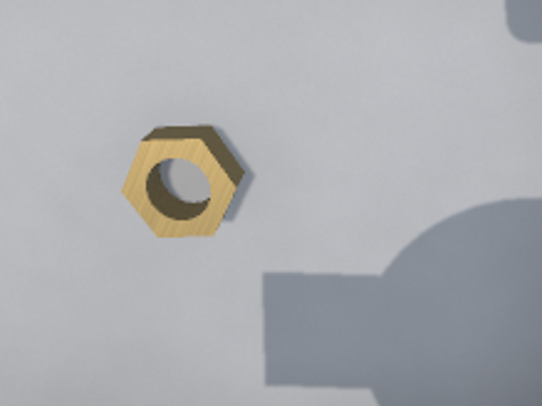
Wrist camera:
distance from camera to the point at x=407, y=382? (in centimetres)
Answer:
The range from the camera to the point at x=407, y=382 is 21.7 cm.
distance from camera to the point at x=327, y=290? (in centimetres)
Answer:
The range from the camera to the point at x=327, y=290 is 21.0 cm.
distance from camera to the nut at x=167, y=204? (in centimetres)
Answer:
The range from the camera to the nut at x=167, y=204 is 20.0 cm.
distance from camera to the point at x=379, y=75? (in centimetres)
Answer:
The range from the camera to the point at x=379, y=75 is 18.8 cm.
